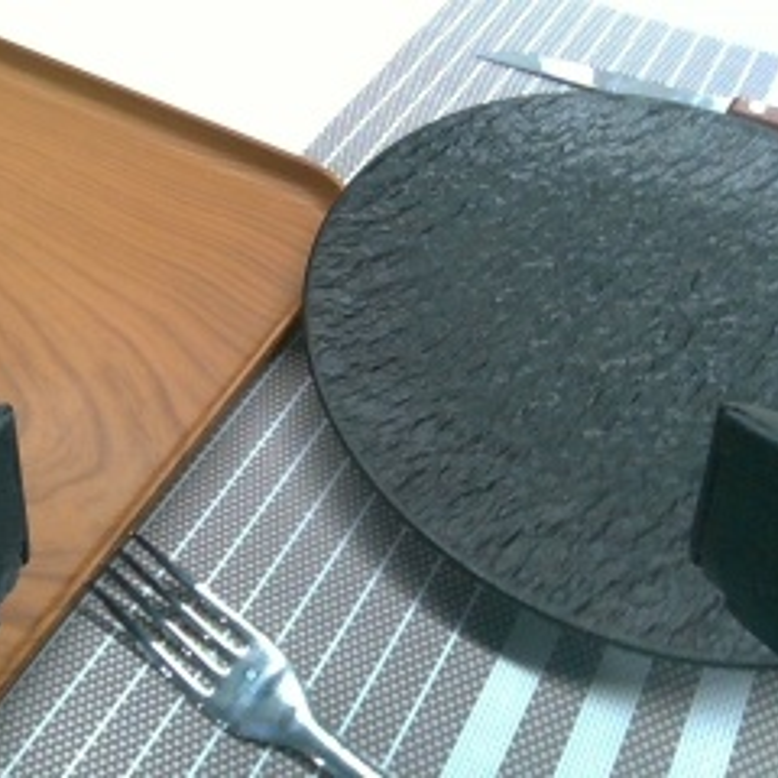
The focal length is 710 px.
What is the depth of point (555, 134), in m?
0.264
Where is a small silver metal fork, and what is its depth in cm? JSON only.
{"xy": [231, 672], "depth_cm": 18.3}
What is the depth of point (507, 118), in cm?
26.6
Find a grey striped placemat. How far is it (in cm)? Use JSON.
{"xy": [581, 718], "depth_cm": 17.6}
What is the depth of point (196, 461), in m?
0.217
